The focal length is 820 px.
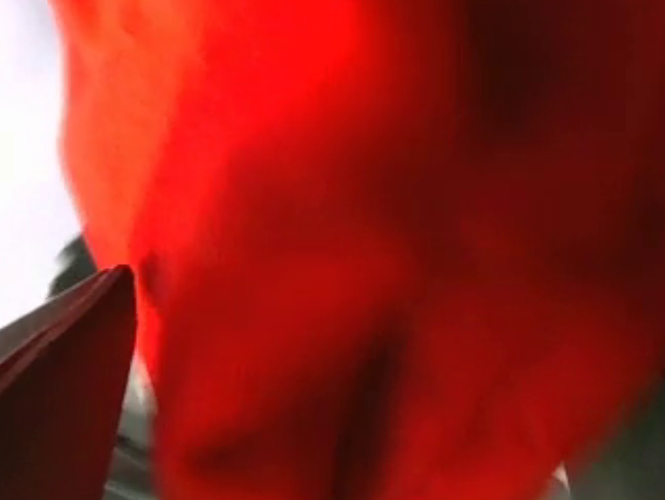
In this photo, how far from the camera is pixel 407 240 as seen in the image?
105 mm

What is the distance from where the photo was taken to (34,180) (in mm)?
876

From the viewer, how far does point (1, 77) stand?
80.1 centimetres

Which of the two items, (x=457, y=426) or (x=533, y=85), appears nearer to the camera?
(x=533, y=85)

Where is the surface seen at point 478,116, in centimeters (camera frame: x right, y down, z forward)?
(1.8, -1.6, 9.8)

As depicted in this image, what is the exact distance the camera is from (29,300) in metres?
0.945

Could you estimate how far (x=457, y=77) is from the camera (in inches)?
3.75

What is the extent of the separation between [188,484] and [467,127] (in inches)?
2.95

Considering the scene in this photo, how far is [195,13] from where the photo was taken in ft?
0.344

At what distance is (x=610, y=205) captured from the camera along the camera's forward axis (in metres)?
0.096

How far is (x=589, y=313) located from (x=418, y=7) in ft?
0.146

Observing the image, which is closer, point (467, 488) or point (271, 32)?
point (271, 32)

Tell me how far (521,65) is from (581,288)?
1.17 inches

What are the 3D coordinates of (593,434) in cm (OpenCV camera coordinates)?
(3.4, 2.4, 10.8)

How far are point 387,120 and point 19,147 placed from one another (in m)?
0.827

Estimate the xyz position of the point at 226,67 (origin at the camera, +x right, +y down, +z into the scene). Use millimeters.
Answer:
(-14, -24, 106)

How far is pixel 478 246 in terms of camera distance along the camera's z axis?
4.13 inches

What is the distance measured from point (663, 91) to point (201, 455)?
0.087m

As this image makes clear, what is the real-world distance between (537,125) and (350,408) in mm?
53

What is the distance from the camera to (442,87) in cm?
9.6

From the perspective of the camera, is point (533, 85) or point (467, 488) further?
point (467, 488)
